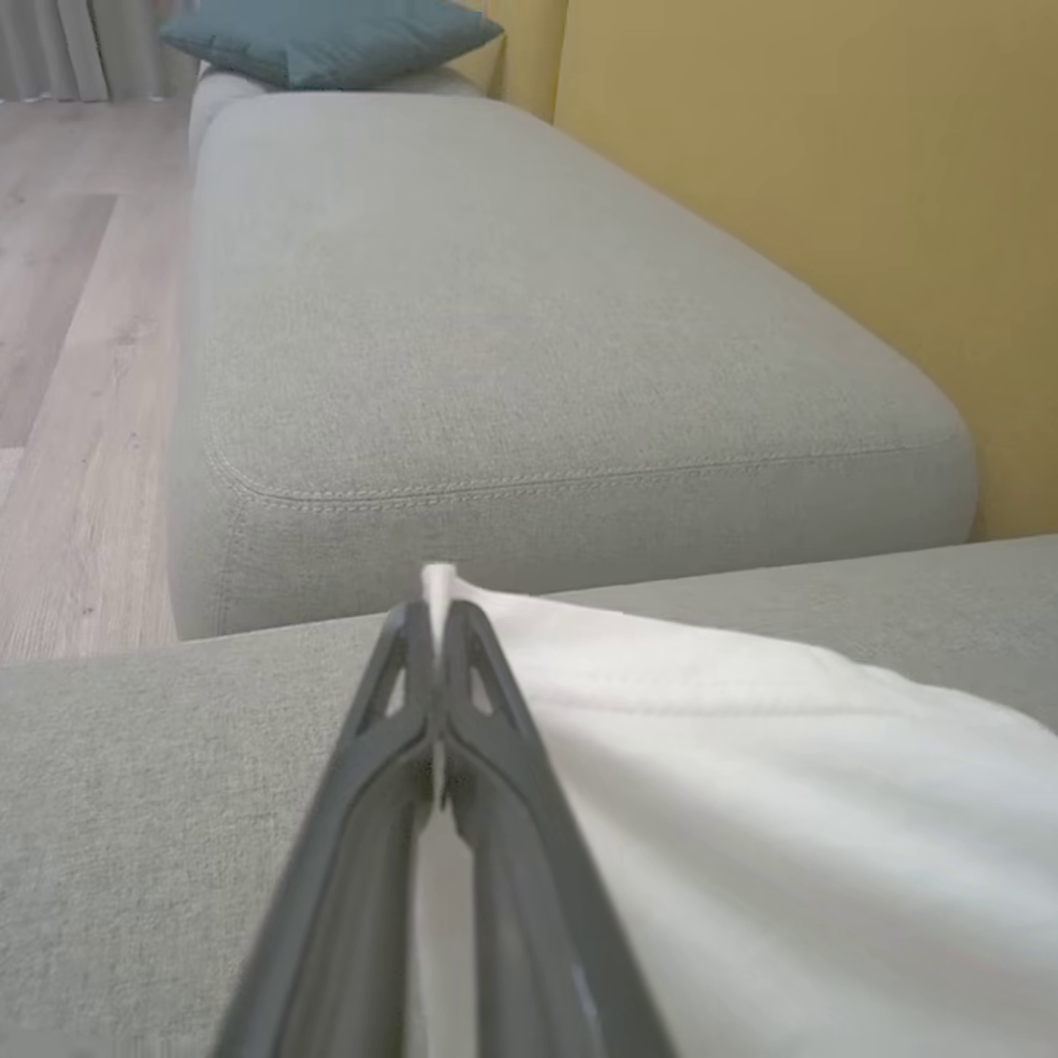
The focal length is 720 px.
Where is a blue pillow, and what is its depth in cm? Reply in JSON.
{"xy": [288, 41], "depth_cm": 118.9}
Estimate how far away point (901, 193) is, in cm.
59.4
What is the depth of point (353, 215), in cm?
66.2
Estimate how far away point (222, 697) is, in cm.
25.0
